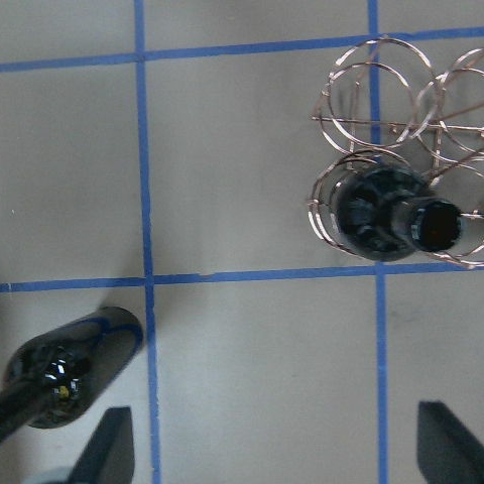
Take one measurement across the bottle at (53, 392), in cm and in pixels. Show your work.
Real span: about 6.9 cm
Edge pixels: (12, 356), (80, 416)
Span in pixels = sqrt((80 - 12)^2 + (416 - 356)^2) = 91 px
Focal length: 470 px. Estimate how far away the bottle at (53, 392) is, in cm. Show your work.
Distance = focal length * real span / span in pixels = 470 * 6.9 / 91 = 35.6 cm
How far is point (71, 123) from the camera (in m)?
0.497
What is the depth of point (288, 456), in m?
0.500
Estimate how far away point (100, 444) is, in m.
0.120
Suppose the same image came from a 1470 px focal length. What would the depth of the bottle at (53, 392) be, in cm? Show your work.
Distance = focal length * real span / span in pixels = 1470 * 6.9 / 91 = 111.5 cm
